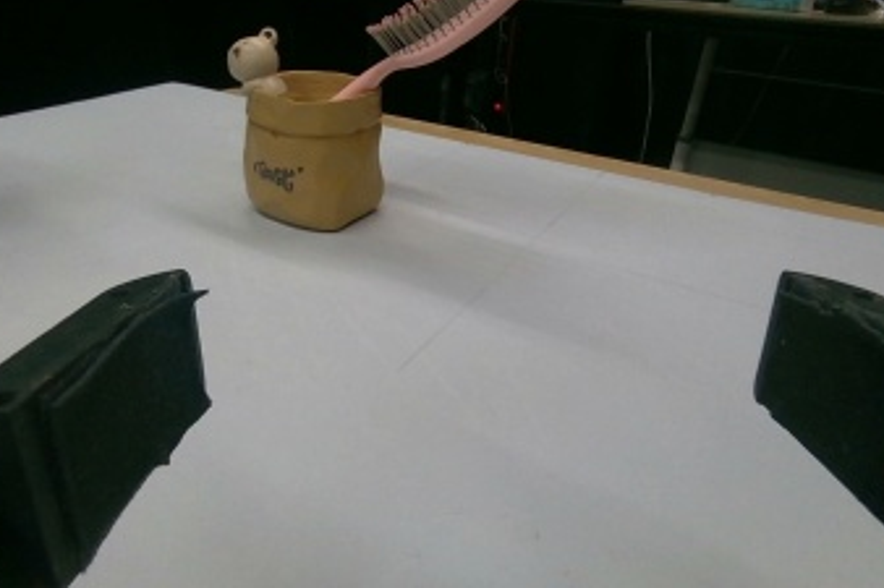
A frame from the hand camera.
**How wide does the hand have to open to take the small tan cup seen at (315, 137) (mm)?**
77mm

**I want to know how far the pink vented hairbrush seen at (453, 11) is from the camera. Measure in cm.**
28.3cm

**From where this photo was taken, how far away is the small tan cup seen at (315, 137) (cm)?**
30.4cm

